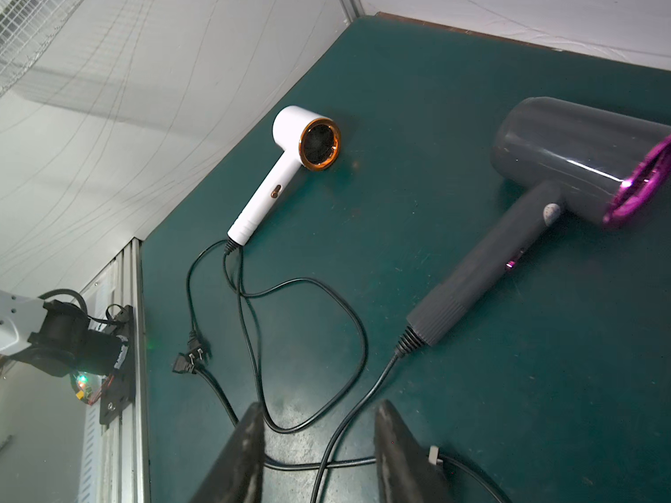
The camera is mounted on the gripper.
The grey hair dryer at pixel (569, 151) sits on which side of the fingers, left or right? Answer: right
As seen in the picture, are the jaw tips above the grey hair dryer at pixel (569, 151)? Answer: no
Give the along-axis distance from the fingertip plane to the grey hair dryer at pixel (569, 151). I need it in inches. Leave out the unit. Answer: 7.6
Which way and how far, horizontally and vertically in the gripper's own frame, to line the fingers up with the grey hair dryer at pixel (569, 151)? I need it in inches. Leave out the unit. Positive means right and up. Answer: [8.2, 1.8]
